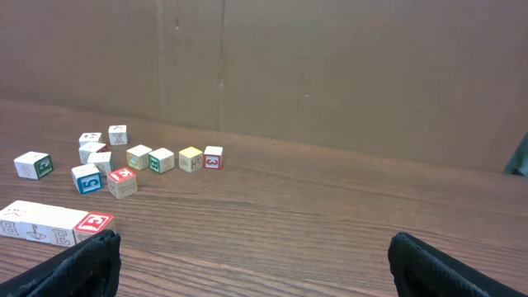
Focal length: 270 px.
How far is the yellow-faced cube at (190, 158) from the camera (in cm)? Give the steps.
Physical size ≈ 4.4 cm
Edge pixels: (190, 147), (190, 172)
Size in pixels = 172 - 147 = 25 px
Distance = focal length × physical size / size in pixels = 270 × 4.4 / 25 = 47.5 cm
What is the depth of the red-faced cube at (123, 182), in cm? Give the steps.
Physical size ≈ 4.1 cm
Edge pixels: (108, 188), (135, 178)
Size in pixels = √((135 - 108)² + (188 - 178)²) = 29 px
Distance = focal length × physical size / size in pixels = 270 × 4.1 / 29 = 38.2 cm
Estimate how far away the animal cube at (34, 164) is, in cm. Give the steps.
Physical size ≈ 4.5 cm
Edge pixels: (29, 151), (39, 178)
Size in pixels = √((39 - 29)² + (178 - 151)²) = 29 px
Distance = focal length × physical size / size in pixels = 270 × 4.5 / 29 = 41.9 cm
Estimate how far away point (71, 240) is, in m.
0.295
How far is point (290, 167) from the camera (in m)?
0.516
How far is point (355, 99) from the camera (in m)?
0.564
